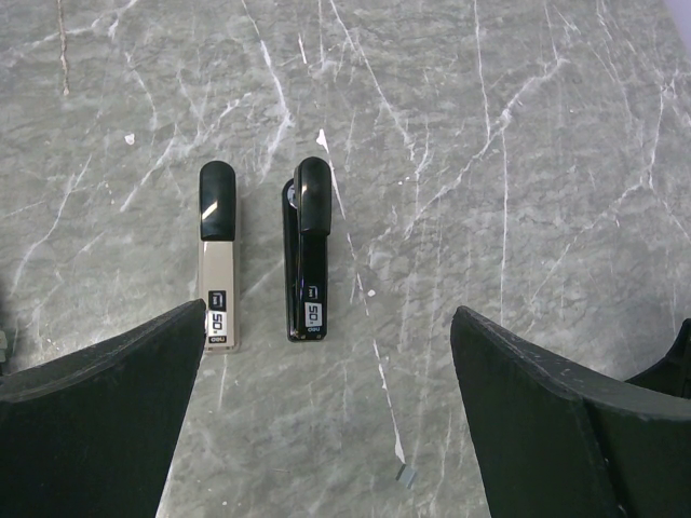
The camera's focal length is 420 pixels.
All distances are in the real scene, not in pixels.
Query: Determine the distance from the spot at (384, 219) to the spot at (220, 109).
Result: 7.5 inches.
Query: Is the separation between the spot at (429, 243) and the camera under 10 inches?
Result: No.
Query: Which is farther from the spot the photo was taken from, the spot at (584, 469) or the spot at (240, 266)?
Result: The spot at (240, 266).
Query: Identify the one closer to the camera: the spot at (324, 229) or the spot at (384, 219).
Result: The spot at (324, 229).
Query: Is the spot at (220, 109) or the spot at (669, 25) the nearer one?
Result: The spot at (220, 109).
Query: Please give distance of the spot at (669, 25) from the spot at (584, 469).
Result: 32.6 inches.
